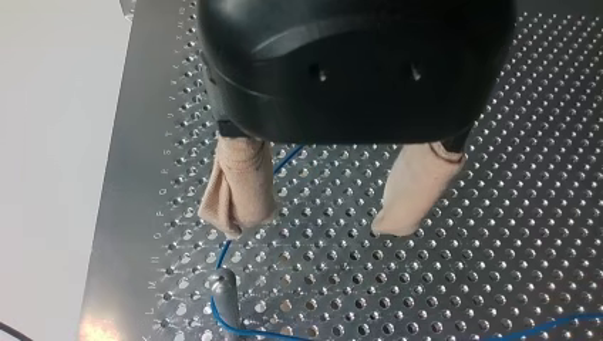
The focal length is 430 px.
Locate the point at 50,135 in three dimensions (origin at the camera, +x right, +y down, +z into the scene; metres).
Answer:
(-0.231, -0.044, 0.391)

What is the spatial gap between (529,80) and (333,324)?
1.165 ft

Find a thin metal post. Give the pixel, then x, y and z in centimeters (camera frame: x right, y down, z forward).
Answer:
[226,289], at (-3.4, 4.5, 18.6)

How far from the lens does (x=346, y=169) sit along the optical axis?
15.82 inches

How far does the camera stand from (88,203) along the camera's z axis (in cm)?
36.4

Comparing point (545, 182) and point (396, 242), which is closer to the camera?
point (396, 242)

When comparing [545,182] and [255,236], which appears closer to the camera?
[255,236]

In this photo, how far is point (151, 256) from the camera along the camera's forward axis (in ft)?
1.127

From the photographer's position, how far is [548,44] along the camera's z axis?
0.517 m

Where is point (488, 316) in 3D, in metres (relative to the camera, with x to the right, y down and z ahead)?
(0.148, 0.108, 0.353)

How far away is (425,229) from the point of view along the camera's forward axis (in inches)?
15.05

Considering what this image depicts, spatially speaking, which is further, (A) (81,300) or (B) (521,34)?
(B) (521,34)

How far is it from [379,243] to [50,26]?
0.404 m

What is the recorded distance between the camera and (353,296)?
1.138ft

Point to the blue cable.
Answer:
(219, 323)

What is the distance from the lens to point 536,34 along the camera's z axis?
0.523m

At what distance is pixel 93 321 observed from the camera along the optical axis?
31.6 centimetres

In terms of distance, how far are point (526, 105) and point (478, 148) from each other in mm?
89

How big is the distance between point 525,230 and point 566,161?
0.327ft
